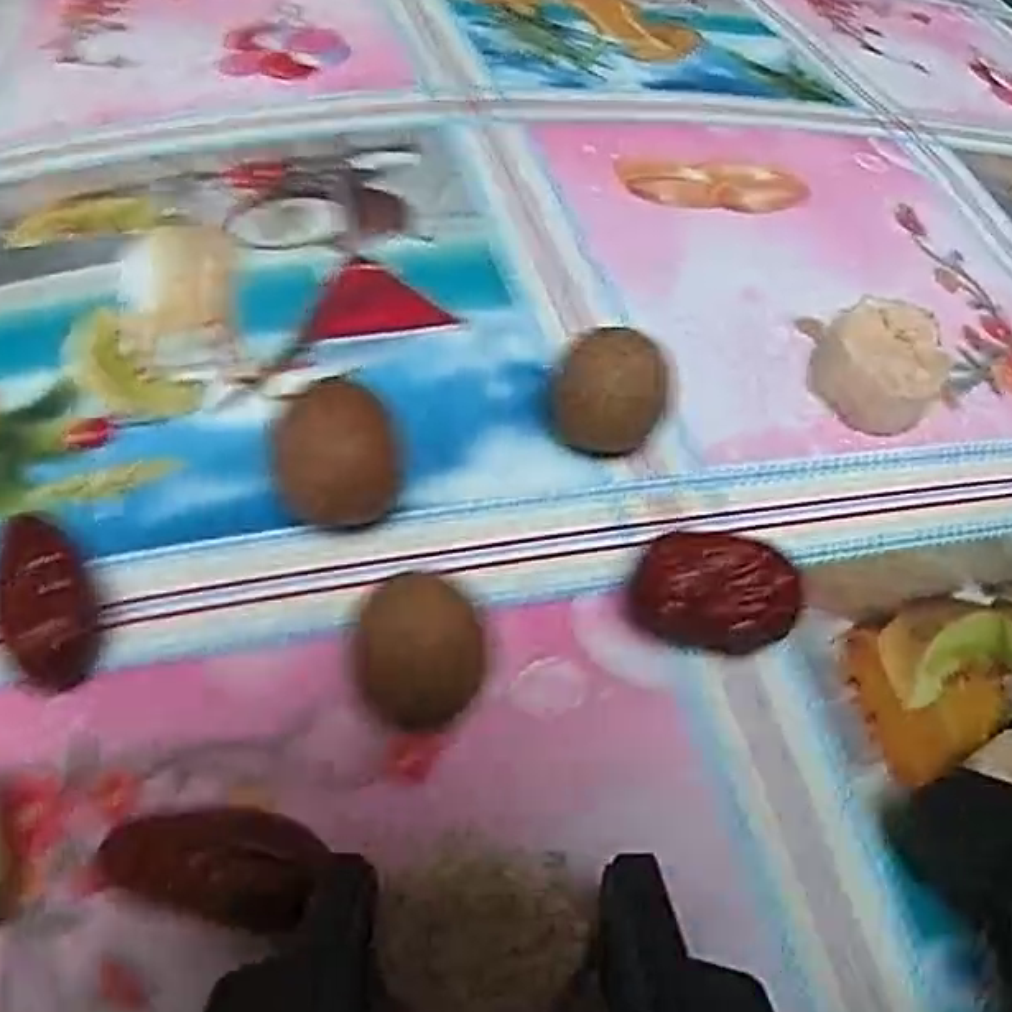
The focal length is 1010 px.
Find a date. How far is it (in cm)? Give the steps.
Pixel: (716, 593)
Edges: (630, 577), (800, 606)
Size in pixels = sqrt((800 - 630)^2 + (606 - 577)^2) = 172 px
True size ≈ 2.8 cm
Depth = focal length * true size / size in pixels = 1010 * 2.8 / 172 = 16.4 cm
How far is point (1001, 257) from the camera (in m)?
0.246
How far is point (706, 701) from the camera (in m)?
0.156
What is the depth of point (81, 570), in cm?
14.6
